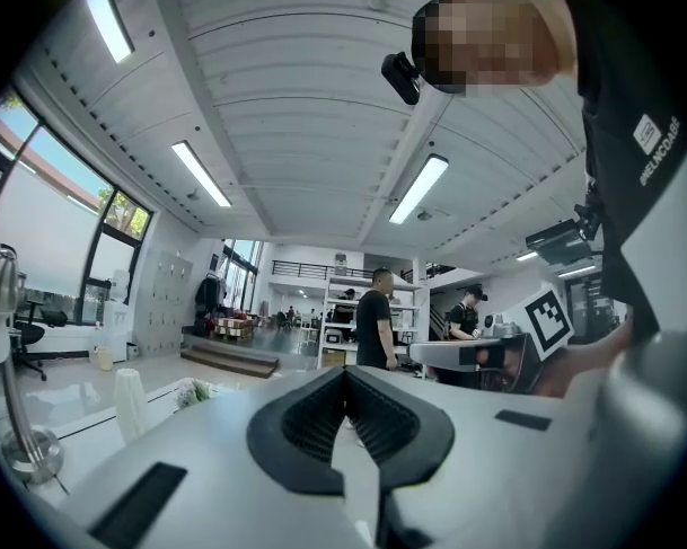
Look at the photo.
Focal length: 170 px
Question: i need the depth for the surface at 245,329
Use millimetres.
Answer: around 3735mm

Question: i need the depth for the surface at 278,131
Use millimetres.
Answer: around 1379mm

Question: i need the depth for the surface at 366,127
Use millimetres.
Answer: around 1335mm

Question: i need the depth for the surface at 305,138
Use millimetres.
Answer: around 1476mm

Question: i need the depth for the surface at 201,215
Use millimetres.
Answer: around 2924mm

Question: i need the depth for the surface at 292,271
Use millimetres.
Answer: around 5681mm

